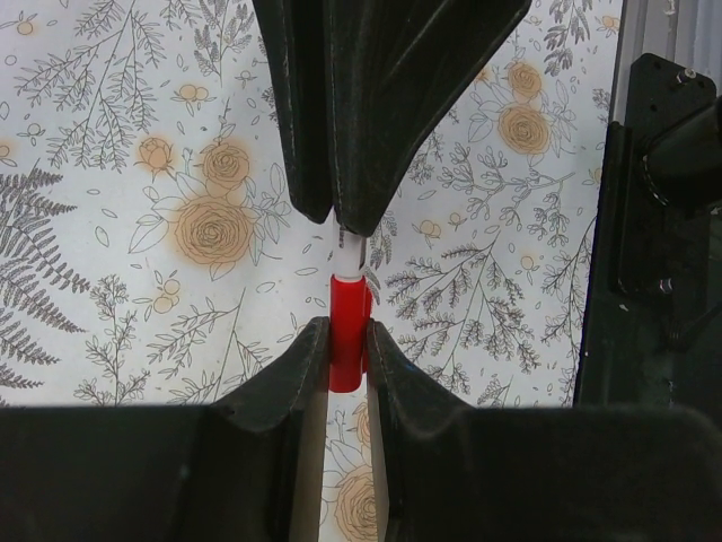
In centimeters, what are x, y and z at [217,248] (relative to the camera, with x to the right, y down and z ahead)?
(-7.5, -1.4, 24.6)

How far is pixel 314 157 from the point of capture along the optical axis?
0.113m

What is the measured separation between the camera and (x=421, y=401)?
0.081 metres

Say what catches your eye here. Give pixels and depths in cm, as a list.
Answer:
- red marker cap [348, 339]: 13.9 cm

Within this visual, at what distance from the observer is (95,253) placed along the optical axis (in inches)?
9.17

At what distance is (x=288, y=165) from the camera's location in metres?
0.115

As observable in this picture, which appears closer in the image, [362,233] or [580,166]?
[362,233]

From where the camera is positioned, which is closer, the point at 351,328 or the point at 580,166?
the point at 351,328

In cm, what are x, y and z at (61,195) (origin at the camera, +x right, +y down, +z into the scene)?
(-15.7, -4.3, 23.6)

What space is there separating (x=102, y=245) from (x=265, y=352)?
104mm

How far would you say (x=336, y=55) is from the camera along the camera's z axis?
93 millimetres

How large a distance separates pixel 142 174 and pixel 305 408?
218mm

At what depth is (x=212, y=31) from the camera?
277mm

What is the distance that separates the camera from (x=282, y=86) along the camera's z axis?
4.12 inches

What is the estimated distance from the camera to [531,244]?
11.30 inches

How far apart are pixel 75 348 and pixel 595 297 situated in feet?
1.008

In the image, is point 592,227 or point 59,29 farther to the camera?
point 592,227

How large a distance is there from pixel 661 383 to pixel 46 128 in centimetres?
40.2
